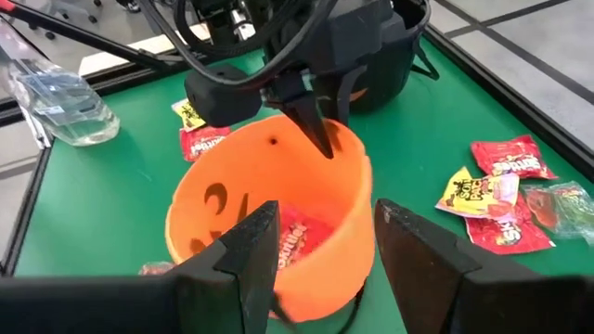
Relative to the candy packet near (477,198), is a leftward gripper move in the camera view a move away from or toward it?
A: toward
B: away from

B: away from

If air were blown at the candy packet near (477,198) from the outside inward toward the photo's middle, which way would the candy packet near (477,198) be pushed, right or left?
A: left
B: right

A: left

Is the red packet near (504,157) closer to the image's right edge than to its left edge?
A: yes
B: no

A: yes

